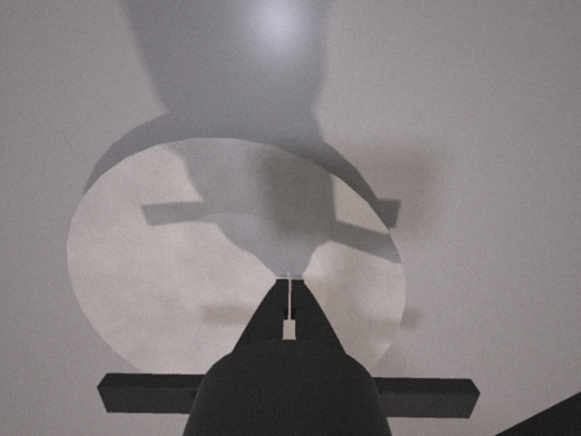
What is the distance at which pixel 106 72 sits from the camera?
0.391 feet

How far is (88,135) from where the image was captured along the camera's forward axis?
0.132m

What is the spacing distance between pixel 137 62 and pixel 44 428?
0.387 m

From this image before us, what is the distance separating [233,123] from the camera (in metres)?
0.125

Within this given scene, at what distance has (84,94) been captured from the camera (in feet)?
0.407

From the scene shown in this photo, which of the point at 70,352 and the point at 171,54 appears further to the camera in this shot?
the point at 70,352

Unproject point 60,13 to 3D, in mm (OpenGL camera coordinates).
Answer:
(-102, 91, -110)

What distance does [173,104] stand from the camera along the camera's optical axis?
4.86 inches

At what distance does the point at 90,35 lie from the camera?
0.372 ft

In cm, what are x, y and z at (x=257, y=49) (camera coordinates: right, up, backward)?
(-1.5, 7.5, -11.2)

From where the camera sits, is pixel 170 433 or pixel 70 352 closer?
pixel 70 352

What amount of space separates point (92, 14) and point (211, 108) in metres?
0.062

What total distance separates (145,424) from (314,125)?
32.6 centimetres

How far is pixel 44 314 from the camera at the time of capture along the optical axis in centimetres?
19.3

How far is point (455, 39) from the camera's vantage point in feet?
0.347

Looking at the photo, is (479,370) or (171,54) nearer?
(171,54)
